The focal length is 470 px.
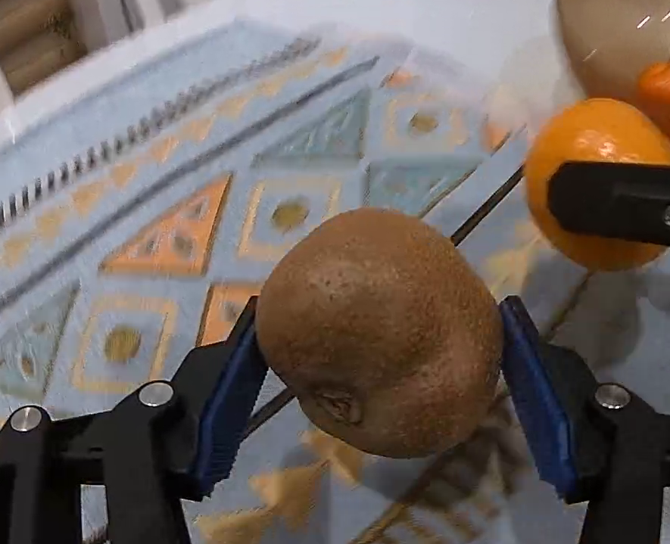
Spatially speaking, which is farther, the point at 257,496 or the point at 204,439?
the point at 257,496

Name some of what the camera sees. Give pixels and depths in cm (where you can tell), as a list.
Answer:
- brown kiwi [378, 337]: 8.8 cm
- patterned table runner [79, 250]: 22.0 cm
- tan glass bowl [609, 38]

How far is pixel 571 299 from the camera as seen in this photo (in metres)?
0.187

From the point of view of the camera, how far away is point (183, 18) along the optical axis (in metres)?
0.418

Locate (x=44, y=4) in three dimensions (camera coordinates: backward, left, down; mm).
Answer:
(-1160, 1019, -831)

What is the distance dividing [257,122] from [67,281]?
14.2 cm

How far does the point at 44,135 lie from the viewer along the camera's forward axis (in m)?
0.306

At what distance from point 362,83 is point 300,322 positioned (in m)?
0.231

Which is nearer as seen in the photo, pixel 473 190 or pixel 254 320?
pixel 254 320

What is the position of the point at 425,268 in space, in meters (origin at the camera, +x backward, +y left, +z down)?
(-0.095, -0.018, 0.000)

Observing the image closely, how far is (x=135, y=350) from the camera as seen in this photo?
19.1 centimetres

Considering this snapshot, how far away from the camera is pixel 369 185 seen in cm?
23.2

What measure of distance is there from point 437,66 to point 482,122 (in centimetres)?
7.0

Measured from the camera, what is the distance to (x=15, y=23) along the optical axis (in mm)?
1134

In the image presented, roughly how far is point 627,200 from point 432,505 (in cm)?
12.0

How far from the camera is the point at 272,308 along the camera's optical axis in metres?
0.095

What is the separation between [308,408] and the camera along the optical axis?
10.8 cm

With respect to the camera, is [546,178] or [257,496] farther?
[257,496]
